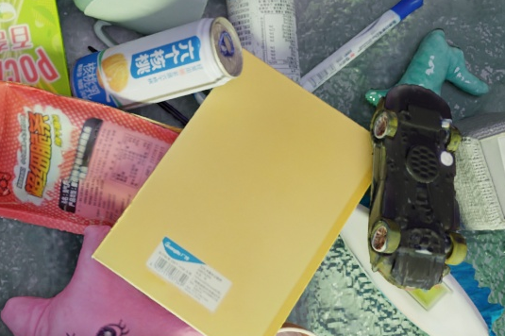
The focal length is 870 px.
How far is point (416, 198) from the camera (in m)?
0.634
